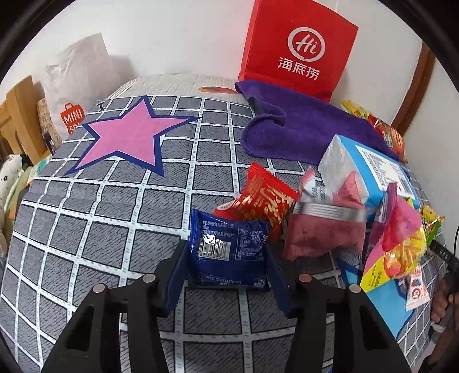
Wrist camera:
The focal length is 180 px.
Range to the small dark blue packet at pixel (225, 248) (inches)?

roughly 4.2 inches

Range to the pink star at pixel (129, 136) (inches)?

roughly 7.3 inches

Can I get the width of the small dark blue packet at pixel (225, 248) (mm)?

roughly 47 millimeters

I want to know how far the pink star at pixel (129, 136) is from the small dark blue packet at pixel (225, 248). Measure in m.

roughly 0.180 meters

